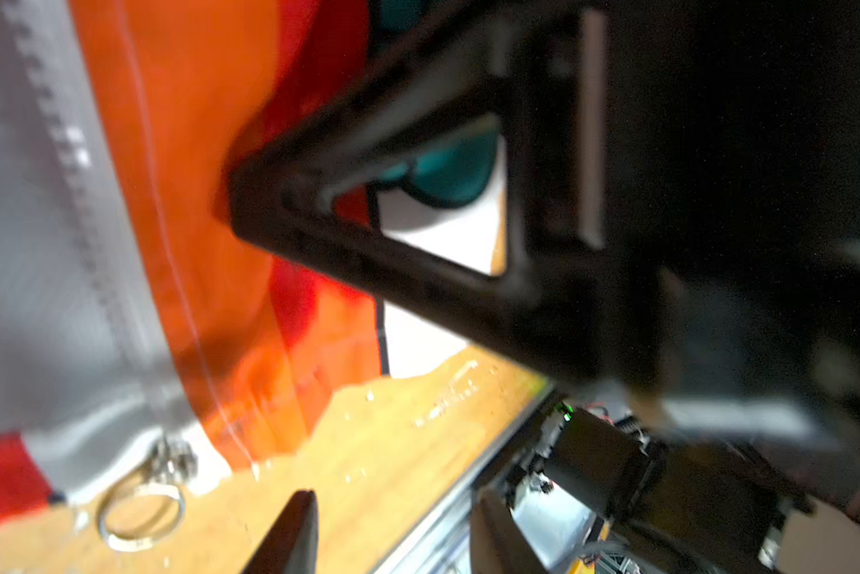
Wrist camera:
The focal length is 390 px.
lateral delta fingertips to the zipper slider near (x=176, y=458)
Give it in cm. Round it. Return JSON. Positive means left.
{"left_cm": 6}
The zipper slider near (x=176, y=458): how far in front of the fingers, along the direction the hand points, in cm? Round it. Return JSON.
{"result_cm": 2}
